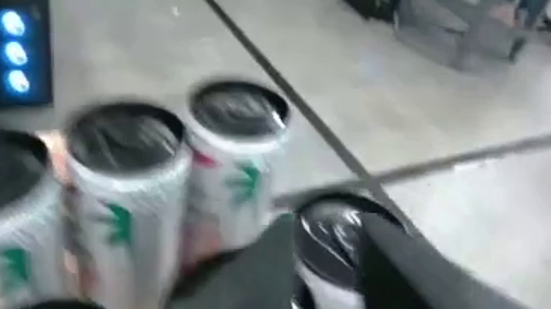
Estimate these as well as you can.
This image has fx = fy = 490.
<question>What's the camera's distance to point (376, 119)?</question>
<answer>8 feet.</answer>
<question>Distance to point (53, 24) exceeds distance to point (237, 180) by how much?</question>
<answer>8 feet.</answer>
<question>Along the viewing direction, how far away is point (395, 78)?</question>
<answer>9 feet.</answer>
<question>Camera-to-point (350, 176) range?</question>
<answer>7 feet.</answer>
<question>For this image, determine the depth of point (478, 249).</question>
<answer>6 feet.</answer>
<question>Determine the distance from point (376, 119) to point (416, 248).</question>
<answer>8 feet.</answer>
